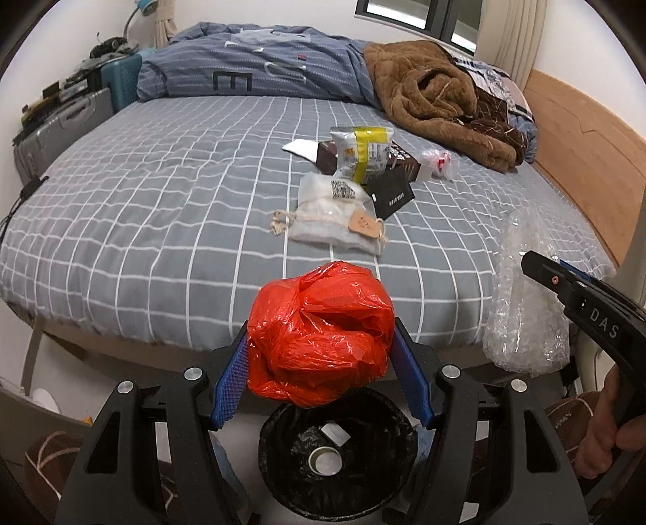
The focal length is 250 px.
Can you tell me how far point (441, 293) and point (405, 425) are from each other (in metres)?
0.296

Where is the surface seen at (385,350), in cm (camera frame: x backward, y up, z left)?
(-10.1, -3.7, -2.8)

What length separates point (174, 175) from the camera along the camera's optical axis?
0.326 meters

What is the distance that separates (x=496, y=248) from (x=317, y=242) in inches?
11.61

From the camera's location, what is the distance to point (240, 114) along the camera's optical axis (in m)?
0.573

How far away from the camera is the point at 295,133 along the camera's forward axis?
49.2 cm

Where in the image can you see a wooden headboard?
[586,133]

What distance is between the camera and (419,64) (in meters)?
0.661

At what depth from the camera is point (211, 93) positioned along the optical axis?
0.709 meters

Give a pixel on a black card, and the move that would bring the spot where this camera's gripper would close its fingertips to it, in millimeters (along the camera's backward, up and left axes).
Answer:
(392, 192), offset (-201, 138, -101)

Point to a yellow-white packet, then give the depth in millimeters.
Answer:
(363, 152), 291 millimeters

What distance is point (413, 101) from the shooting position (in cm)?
66.3

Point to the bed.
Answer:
[162, 226]

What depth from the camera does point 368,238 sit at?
26.8 cm

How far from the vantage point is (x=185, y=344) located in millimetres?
225

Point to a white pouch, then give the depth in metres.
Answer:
(331, 214), 0.273 metres

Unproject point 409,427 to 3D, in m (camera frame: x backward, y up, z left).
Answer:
(-0.375, -0.305, -0.167)

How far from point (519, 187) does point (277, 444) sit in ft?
3.112

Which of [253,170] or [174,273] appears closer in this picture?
[174,273]

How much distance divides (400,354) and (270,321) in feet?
0.179

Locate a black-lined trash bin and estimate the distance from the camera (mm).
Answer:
(283, 456), 396 mm

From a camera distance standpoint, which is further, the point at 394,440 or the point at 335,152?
the point at 394,440

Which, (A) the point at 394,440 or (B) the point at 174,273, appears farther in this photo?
(A) the point at 394,440
